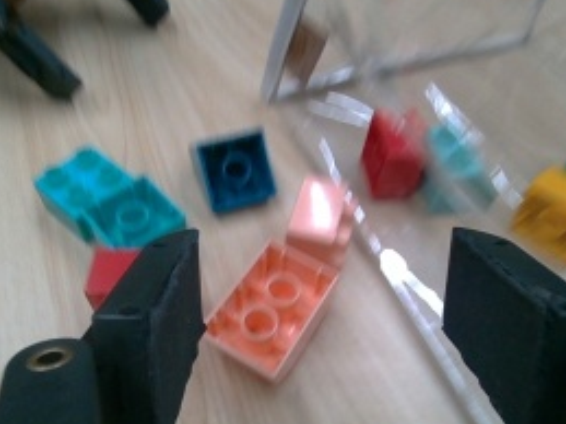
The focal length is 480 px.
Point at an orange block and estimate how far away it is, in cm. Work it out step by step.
Location: (274, 304)
Edge pixels: (238, 362), (305, 254)
Size in the image = √((305 − 238)² + (362 − 254)²) = 127 px
True size ≈ 4.8 cm
Distance from the camera = focal length × true size / size in the image = 480 × 4.8 / 127 = 18.1 cm
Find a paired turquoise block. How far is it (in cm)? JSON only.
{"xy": [105, 199], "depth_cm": 19.9}
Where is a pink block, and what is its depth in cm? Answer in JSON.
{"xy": [320, 213], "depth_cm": 19.0}
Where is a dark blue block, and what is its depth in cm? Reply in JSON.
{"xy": [232, 169], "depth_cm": 22.3}
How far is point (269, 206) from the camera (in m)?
0.231
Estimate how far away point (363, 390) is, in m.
0.179
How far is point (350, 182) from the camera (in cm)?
24.3
